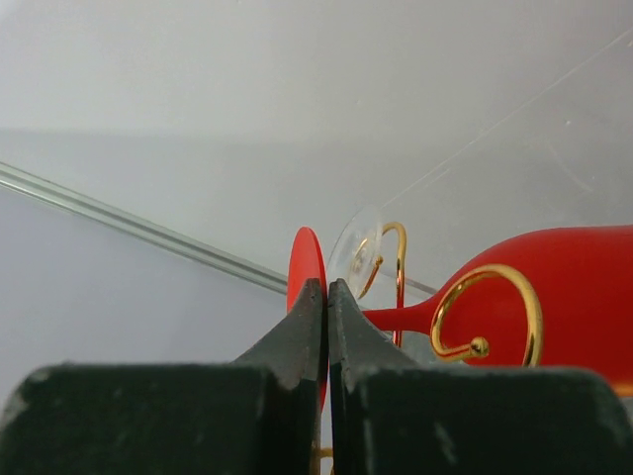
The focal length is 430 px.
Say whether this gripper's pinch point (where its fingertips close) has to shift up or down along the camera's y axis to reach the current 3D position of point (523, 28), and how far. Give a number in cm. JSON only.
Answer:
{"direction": "up", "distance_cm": 15.9}

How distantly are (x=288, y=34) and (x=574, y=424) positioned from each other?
0.363 m

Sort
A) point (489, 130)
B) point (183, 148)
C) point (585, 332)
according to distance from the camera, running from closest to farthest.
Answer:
point (585, 332) → point (489, 130) → point (183, 148)

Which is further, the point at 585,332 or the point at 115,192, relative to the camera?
the point at 115,192

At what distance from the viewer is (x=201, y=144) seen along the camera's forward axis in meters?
0.515

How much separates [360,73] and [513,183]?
19.4 centimetres

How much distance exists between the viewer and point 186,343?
0.763m

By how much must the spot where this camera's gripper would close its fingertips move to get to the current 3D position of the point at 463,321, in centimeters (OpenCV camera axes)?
(5.2, 1.4, 1.0)

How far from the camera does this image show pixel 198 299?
0.793 meters

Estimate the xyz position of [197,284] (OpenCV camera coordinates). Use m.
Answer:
(-0.219, 0.087, 0.798)

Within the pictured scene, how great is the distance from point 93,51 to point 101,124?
0.124 meters

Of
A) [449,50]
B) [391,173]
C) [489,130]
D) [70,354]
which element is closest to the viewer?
[449,50]

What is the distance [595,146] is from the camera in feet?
1.157

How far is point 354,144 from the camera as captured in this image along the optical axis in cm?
44.0

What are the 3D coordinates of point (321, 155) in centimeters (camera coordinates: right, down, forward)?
(0.7, -9.0, 47.2)

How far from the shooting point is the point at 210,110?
455mm

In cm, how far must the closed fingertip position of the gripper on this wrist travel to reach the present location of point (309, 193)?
40.6

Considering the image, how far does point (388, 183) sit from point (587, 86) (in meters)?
0.218

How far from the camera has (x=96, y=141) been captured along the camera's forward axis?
0.573m

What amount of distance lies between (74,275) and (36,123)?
0.864ft

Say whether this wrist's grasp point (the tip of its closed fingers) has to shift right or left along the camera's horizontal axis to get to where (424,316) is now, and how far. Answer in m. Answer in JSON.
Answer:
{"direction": "right", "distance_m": 0.038}

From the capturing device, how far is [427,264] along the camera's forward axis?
639mm

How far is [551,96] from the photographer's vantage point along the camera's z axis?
323mm

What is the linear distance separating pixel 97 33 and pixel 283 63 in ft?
0.598

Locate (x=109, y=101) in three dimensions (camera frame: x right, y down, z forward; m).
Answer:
(-0.234, -0.154, 0.490)

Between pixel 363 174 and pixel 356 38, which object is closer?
pixel 356 38

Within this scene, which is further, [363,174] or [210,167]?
[210,167]
